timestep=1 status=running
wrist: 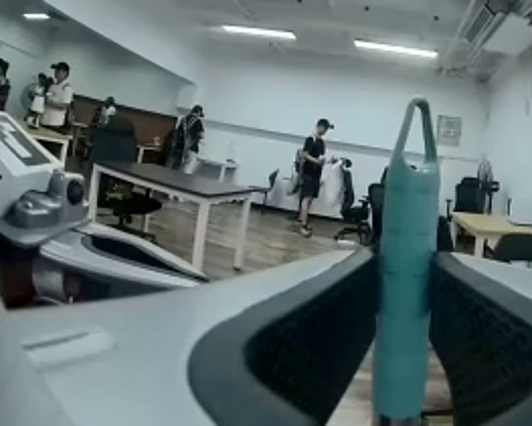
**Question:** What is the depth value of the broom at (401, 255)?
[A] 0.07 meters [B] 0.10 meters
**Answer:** [B] 0.10 meters

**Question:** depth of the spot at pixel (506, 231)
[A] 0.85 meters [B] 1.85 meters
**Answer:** [B] 1.85 meters

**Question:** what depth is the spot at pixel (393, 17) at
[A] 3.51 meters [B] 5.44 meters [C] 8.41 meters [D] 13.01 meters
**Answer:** [A] 3.51 meters

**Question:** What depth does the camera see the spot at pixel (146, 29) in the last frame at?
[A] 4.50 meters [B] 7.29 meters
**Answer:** [A] 4.50 meters

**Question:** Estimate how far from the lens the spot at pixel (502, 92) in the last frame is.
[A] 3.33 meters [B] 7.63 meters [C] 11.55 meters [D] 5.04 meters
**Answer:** [A] 3.33 meters

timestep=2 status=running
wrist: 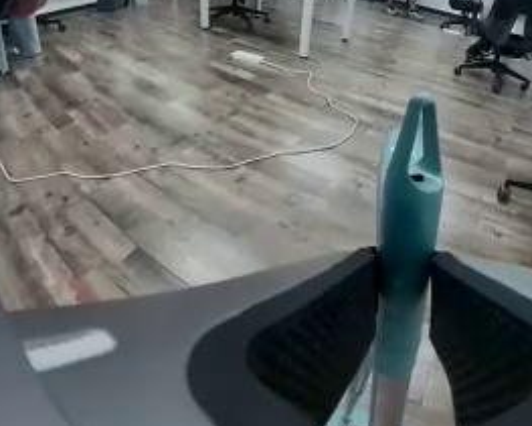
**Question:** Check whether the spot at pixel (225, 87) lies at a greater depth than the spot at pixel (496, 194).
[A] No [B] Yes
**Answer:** [B] Yes

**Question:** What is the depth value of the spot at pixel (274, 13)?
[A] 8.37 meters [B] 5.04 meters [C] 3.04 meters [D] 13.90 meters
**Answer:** [C] 3.04 meters

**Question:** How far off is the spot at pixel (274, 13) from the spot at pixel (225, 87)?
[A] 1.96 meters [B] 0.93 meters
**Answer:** [A] 1.96 meters

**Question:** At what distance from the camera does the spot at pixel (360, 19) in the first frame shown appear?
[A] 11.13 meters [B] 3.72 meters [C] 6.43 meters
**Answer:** [B] 3.72 meters

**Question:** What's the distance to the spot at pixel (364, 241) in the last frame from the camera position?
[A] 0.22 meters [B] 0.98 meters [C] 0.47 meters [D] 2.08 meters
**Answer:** [B] 0.98 meters

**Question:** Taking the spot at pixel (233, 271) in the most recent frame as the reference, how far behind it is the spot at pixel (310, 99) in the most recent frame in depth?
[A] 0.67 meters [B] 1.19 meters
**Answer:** [A] 0.67 meters

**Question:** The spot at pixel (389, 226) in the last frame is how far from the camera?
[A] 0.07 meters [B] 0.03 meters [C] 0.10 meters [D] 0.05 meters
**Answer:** [C] 0.10 meters

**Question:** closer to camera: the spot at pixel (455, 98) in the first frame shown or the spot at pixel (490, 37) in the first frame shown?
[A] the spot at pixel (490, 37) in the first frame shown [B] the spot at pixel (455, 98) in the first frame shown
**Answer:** [A] the spot at pixel (490, 37) in the first frame shown

